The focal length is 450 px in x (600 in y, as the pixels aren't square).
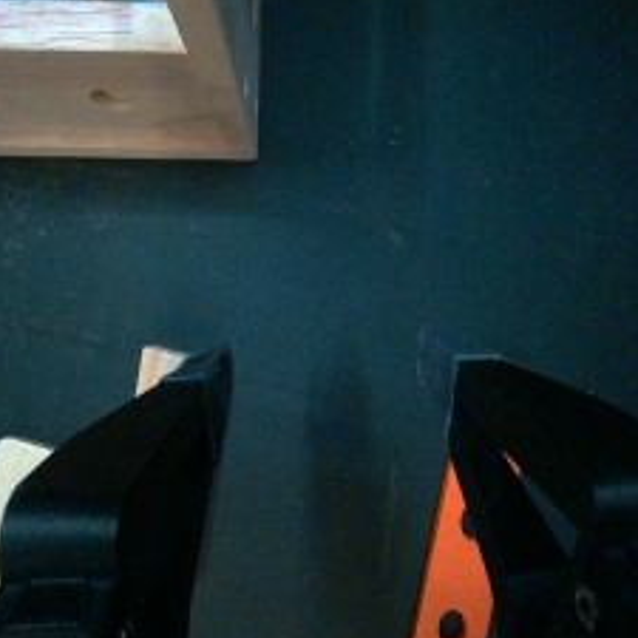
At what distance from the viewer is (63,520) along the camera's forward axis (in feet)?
0.229

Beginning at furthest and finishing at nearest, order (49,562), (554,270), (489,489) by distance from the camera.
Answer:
(554,270)
(489,489)
(49,562)

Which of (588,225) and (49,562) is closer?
(49,562)

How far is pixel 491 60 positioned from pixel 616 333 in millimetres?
117

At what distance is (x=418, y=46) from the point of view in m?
0.222

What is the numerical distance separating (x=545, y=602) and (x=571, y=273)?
15.1 cm

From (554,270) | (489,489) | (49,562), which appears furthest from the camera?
(554,270)

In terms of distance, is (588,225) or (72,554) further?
(588,225)

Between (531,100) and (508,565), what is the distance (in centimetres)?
18.1

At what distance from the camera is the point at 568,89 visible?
221 mm

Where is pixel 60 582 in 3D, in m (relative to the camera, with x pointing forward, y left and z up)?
(0.069, 0.041, -0.031)

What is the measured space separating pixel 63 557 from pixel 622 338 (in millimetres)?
240

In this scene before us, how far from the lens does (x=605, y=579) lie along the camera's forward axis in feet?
0.234

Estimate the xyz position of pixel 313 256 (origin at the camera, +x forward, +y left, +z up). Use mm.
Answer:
(218, 3, 23)

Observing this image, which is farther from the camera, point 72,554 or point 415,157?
point 415,157

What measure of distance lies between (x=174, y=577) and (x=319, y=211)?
0.148 metres

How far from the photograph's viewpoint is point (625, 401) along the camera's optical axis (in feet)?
0.714

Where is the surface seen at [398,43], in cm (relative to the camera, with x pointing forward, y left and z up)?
(22.2, -4.0, 10.4)

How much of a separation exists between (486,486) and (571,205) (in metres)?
0.151

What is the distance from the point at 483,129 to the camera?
220 mm

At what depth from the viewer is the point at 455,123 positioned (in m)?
0.220

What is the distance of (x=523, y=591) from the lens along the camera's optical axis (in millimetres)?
102

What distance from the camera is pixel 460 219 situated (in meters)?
0.219
